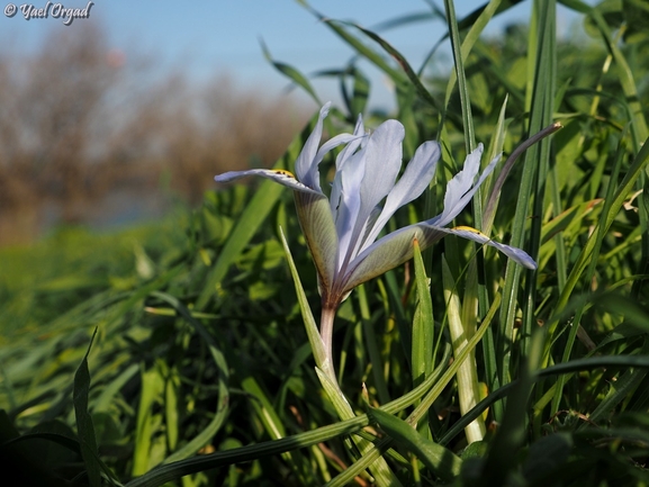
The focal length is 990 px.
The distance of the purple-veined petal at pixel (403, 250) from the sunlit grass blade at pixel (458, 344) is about 2.5 centimeters.
